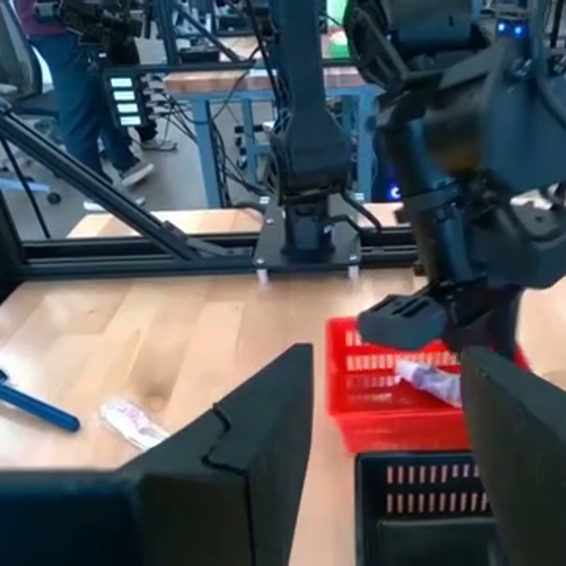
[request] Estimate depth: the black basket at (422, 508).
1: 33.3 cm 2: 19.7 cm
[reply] 1
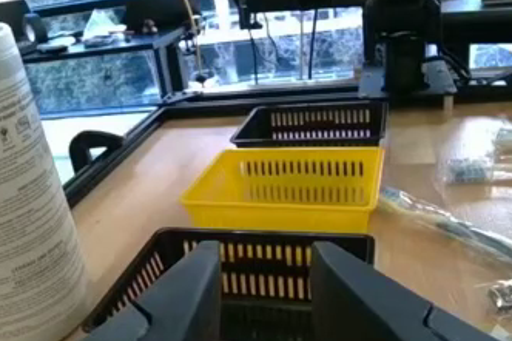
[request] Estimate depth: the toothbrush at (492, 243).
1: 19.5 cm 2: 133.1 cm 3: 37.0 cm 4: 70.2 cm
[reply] 3
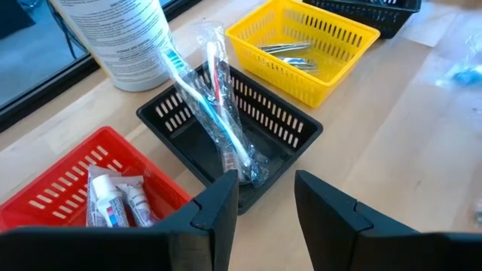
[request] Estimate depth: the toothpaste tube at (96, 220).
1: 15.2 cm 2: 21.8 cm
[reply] 2
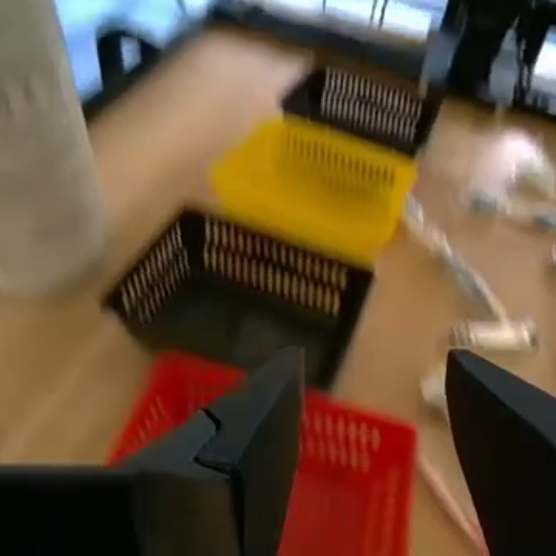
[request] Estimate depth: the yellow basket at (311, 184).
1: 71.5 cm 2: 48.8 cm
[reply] 2
